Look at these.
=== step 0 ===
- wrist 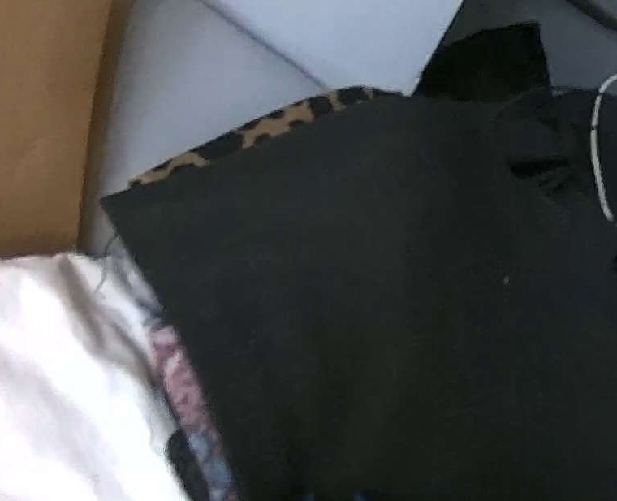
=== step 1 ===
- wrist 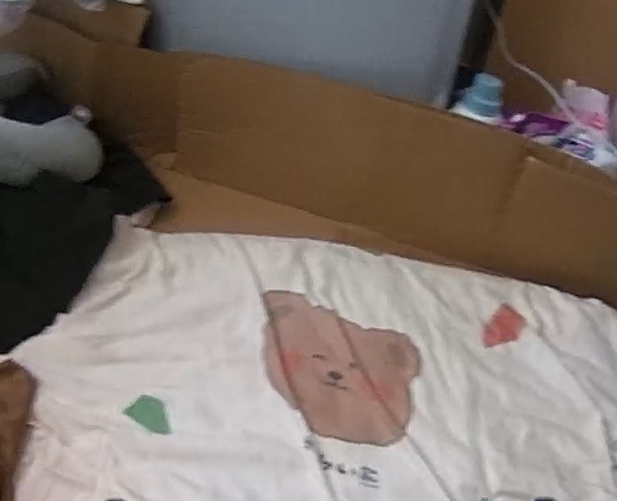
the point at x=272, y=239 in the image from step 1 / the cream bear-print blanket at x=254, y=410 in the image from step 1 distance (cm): 26
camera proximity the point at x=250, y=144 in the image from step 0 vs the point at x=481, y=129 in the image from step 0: point at x=250, y=144 in the image from step 0
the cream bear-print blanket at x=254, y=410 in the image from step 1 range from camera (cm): 61
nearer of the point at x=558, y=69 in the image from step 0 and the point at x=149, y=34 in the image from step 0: point at x=149, y=34 in the image from step 0
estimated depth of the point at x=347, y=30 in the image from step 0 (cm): 31
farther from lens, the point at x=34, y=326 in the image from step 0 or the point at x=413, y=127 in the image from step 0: point at x=413, y=127 in the image from step 0
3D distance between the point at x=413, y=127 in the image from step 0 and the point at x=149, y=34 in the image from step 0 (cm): 13
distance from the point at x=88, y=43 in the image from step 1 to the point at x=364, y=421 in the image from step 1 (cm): 62
